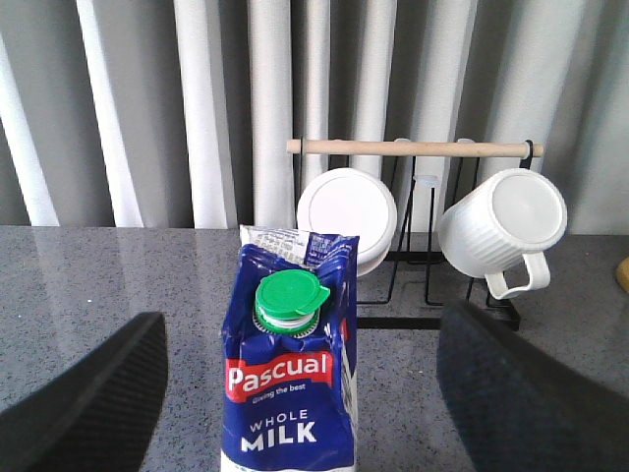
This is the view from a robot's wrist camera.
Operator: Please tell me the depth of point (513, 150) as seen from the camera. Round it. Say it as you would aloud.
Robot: Forty-six centimetres.
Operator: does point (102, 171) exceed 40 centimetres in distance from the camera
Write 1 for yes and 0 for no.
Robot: 1
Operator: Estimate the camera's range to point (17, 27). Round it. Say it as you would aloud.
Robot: Fifty-four centimetres.
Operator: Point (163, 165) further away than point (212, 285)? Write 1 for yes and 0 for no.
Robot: 1
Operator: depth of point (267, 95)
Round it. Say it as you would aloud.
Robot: Fifty-six centimetres.
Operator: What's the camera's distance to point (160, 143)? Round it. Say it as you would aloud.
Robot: Sixty-one centimetres.
